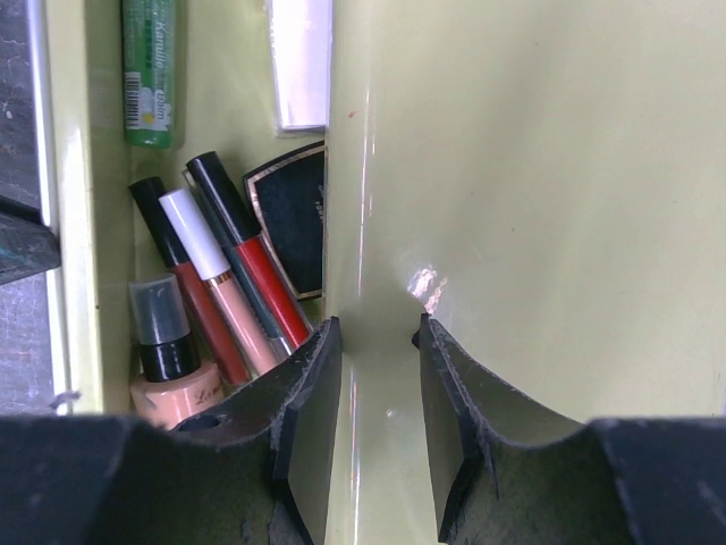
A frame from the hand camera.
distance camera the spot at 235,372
20.3 cm
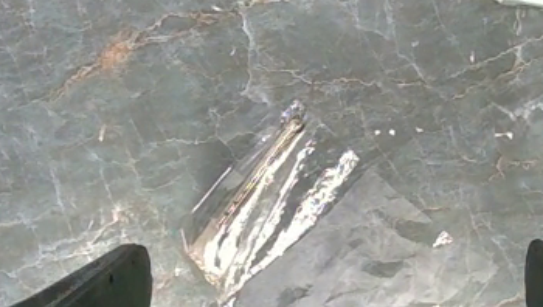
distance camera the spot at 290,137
32.2 cm
